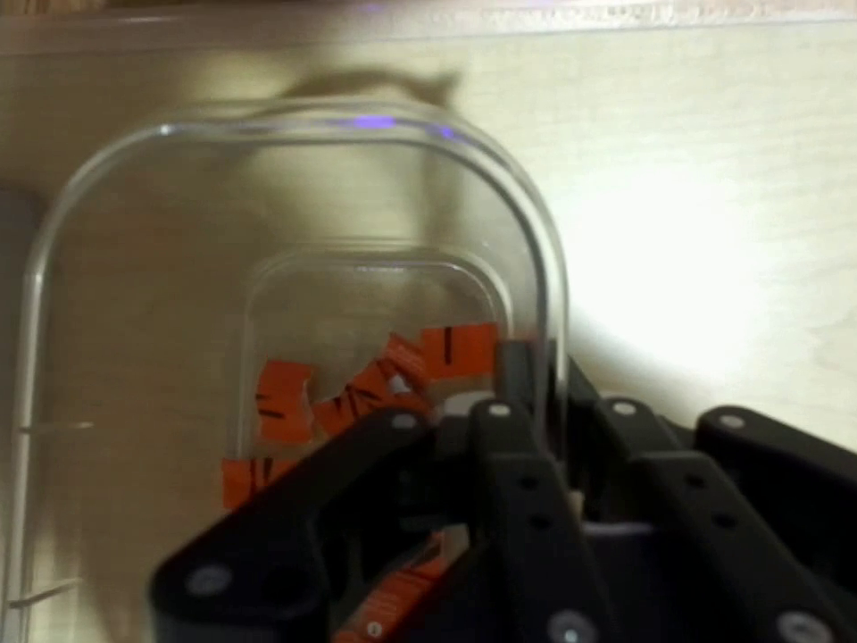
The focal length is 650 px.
Operator: Give your best guess for how wide the small orange-red packet at <281, 391> is. (in centimeters) Just the number.
Robot: 1.9
Operator: Give the depth of the small orange-red packet at <281, 391> relative to the camera. (in centimeters) Just the number.
Robot: 23.9
Operator: Sanity check: how long is the small orange-red packet at <281, 391> really in centimeters? Just the number.
Robot: 2.9
